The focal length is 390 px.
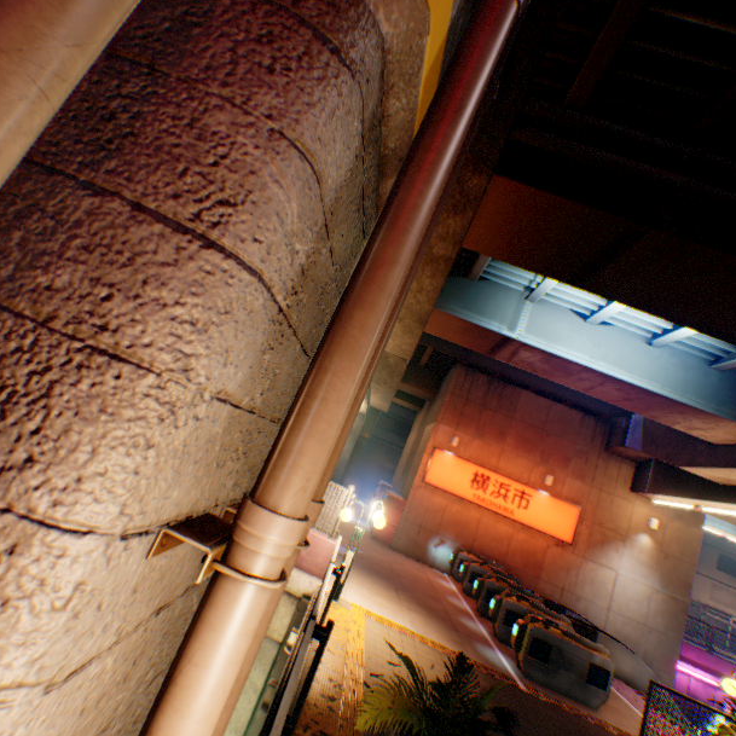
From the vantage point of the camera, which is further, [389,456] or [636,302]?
[389,456]

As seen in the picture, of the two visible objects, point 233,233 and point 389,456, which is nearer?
point 233,233

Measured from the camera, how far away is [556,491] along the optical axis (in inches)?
683

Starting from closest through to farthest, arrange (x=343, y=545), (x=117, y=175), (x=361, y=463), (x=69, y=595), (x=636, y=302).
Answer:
(x=69, y=595) → (x=117, y=175) → (x=636, y=302) → (x=343, y=545) → (x=361, y=463)

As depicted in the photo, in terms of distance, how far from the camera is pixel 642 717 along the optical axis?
7888 mm

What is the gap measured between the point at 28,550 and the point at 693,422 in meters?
14.8

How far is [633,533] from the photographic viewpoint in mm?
16992

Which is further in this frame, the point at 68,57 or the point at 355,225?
the point at 355,225

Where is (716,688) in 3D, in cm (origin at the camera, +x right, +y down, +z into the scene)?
(1695, 1558, 1938)

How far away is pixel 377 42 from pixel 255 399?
4.59 ft

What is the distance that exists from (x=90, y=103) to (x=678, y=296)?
27.7 feet

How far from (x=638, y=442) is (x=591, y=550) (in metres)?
5.13

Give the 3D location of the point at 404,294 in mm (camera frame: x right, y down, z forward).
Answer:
(192, -395, 2055)

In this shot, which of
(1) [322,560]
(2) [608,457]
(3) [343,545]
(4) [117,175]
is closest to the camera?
(4) [117,175]

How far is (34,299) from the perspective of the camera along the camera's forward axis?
96cm

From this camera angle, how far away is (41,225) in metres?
1.00

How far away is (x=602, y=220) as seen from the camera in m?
5.88

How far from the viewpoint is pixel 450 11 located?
163 centimetres

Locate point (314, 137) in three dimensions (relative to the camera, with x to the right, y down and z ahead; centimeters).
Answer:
(-17, -75, 123)

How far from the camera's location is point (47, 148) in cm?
106

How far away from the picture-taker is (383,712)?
156 inches

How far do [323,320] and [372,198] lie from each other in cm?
73

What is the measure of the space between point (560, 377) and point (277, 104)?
42.1 feet
